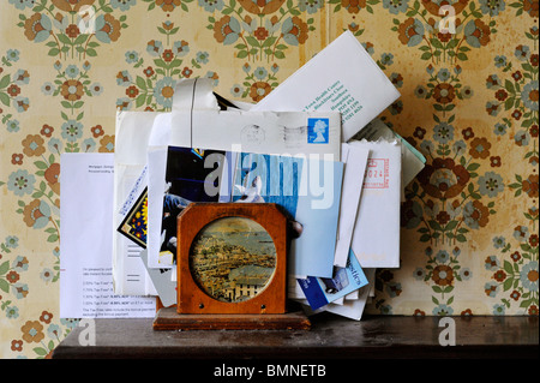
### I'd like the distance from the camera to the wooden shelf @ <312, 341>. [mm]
767

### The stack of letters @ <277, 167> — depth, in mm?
821

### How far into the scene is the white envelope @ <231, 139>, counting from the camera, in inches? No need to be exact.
32

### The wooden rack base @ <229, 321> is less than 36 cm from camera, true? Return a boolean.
False

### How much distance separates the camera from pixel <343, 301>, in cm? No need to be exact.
85

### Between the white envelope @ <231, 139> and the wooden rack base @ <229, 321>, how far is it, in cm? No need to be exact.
17

